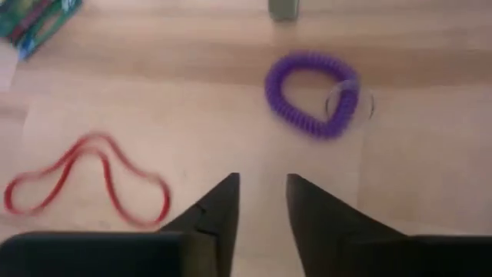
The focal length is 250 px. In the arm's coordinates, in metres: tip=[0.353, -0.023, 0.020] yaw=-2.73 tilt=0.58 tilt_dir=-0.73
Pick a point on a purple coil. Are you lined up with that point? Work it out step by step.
Purple coil: at (328, 129)
Spot straight below the gripper: (277, 182)
Error right in the picture ≈ 0.028 m
Error up in the picture ≈ 0.029 m
Picture right, in the arm's axes = (cos(yaw), sin(yaw)) = (cos(-2.73), sin(-2.73)) = (-0.916, -0.400)
Picture up, in the arm's axes = (-sin(yaw), cos(yaw)) = (0.400, -0.916)
Move = error right × picture right + error up × picture up = 0.028 × (-0.916, -0.400) + 0.029 × (0.400, -0.916) = (-0.014, -0.038) m
Goal = tip + move = (0.353, -0.023) + (-0.014, -0.038) = (0.339, -0.061) m
Distance to move = √((-0.014)² + (-0.038)²) = 0.040 m
Lined up (within 0.02 m)? 0.040 ≥ 0.02, so no
